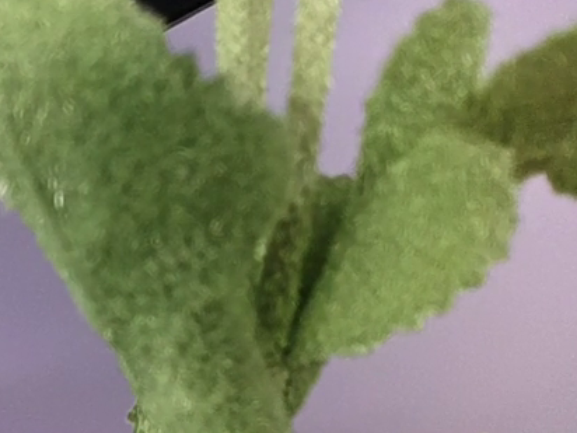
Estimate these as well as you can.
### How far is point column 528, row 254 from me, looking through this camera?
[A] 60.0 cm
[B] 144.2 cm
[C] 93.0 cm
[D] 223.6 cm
[A]

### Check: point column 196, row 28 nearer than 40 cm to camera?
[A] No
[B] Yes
[A]

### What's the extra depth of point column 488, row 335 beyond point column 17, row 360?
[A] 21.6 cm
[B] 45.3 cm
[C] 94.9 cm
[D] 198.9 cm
[A]

